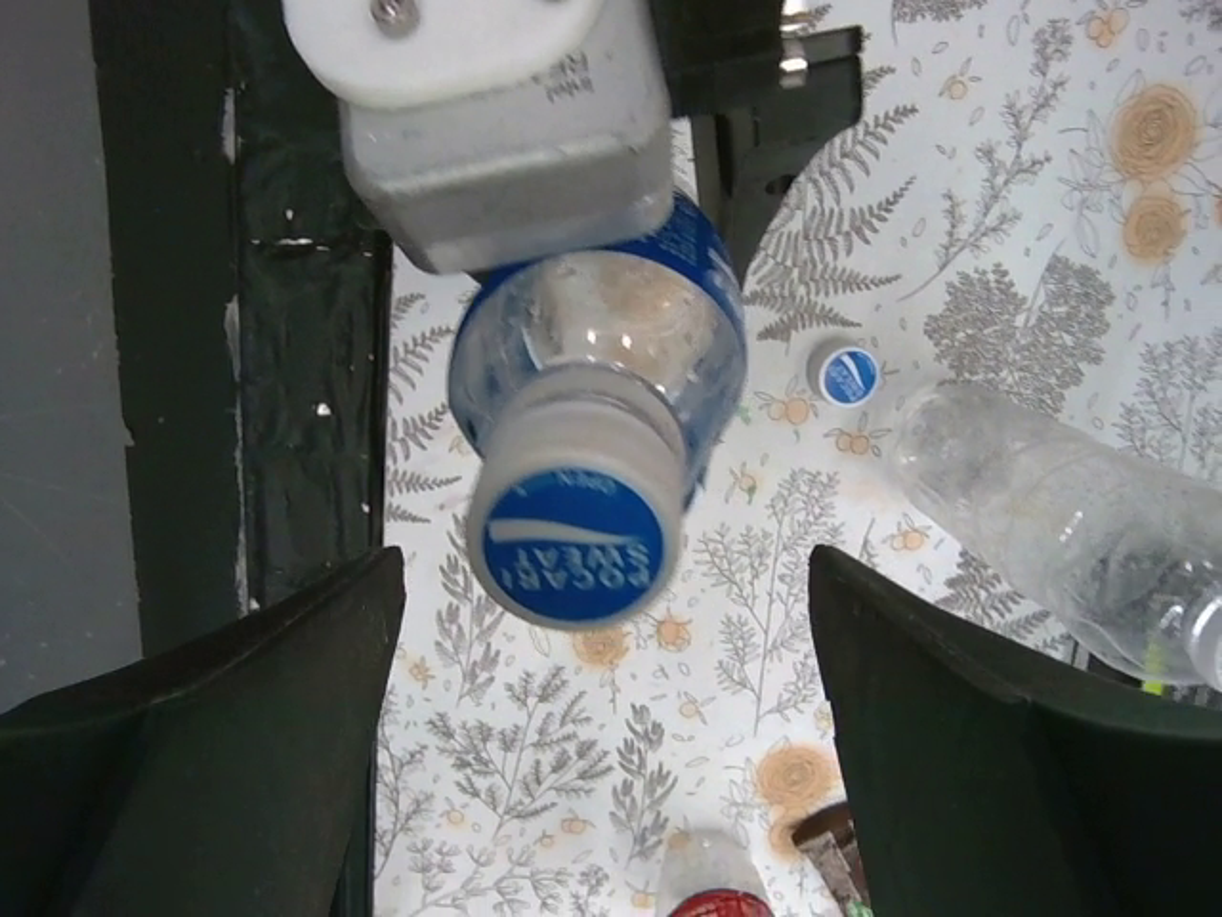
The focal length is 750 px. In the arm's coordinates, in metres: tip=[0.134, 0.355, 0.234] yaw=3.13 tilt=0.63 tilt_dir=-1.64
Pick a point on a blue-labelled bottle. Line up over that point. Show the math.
Blue-labelled bottle: pixel (600, 358)
Going straight down, the gripper lands at: (593, 395)
Gap right in the image: about 0.000 m
Gap up in the image: about 0.042 m
Image right, in the arm's axes = (cos(yaw), sin(yaw)) = (cos(3.13), sin(3.13)) = (-1.000, 0.012)
Image up, in the arm's axes = (-sin(yaw), cos(yaw)) = (-0.012, -1.000)
Move = gap right * image right + gap up * image up = 0.000 * (-1.000, 0.012) + 0.042 * (-0.012, -1.000) = (-0.001, -0.042) m
Goal = tip + move = (0.134, 0.355) + (-0.001, -0.042) = (0.133, 0.313) m
Length of the move = sqrt((-0.001)^2 + (-0.042)^2) = 0.042 m
Lined up already (within 0.02 m)? 0.042 >= 0.02, so no
